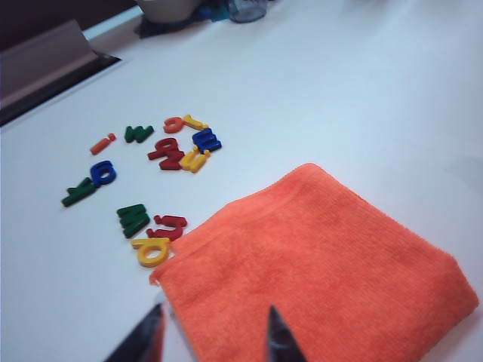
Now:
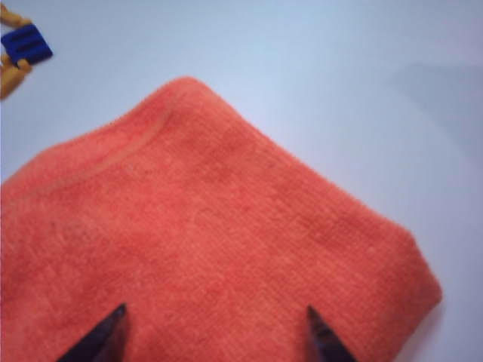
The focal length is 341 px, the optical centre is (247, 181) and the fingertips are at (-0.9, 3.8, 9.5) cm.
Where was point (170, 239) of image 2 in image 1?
[306, 256]
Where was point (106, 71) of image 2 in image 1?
[255, 157]
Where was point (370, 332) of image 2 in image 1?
[428, 309]
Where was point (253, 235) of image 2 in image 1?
[357, 256]
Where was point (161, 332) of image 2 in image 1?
[306, 303]
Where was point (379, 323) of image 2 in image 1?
[434, 305]
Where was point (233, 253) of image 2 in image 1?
[344, 266]
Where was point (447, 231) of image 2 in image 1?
out of view
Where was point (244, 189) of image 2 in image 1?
[350, 230]
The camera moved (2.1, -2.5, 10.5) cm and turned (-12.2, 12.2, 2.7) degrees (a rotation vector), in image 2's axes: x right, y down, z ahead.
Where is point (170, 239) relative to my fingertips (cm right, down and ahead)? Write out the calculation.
Match in image 1: (306, 256)
Lens distortion: small
Without the rotation = (306, 256) rotated by (12.2, -12.2, -2.7) degrees = (234, 180)
Shift in x = 234 - 170 = 64 px
Pixels from centre = 234 - 247 = -13 px
Depth = (focal length · move right - pixels from centre · move ahead) / shift = (341 · 2.1 - (-13) · 10.5) / 64 = (716.1 - (-136.5)) / 64 = 852.6 / 64 = 13.3 cm
Right of the camera = (x - centre x) · depth / focal length = (170 - 247) · 13.3 / 341 = -3.0 cm
Down from the camera = (y - centre y) · depth / focal length = (239 - 181) · 13.3 / 341 = 2.3 cm
From the fingertips = (right, down, depth) - fingertips = (-3.0, 2.3, 13.3) - (-0.9, 3.8, 9.5) = (-2.1, -1.5, 3.8) cm
Is that point where the fingertips would close? no
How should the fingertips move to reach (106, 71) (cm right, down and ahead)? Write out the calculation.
Match in image 1: (255, 157)
Lens distortion: small
Without the rotation = (255, 157) rotated by (12.2, -12.2, -2.7) degrees = (177, 82)
Shift in x = 177 - 106 = 71 px
Pixels from centre = 177 - 247 = -70 px
Depth = (focal length · move right - pixels from centre · move ahead) / shift = (341 · 2.1 - (-70) · 10.5) / 71 = (716.1 - (-735)) / 71 = 1451.1 / 71 = 20.4 cm
Right of the camera = (x - centre x) · depth / focal length = (106 - 247) · 20.4 / 341 = -8.4 cm
Down from the camera = (y - centre y) · depth / focal length = (71 - 181) · 20.4 / 341 = -6.6 cm
From the fingertips = (right, down, depth) - fingertips = (-8.4, -6.6, 20.4) - (-0.9, 3.8, 9.5) = (-7.5, -10.4, 10.9) cm
Is that point where the fingertips would close? no
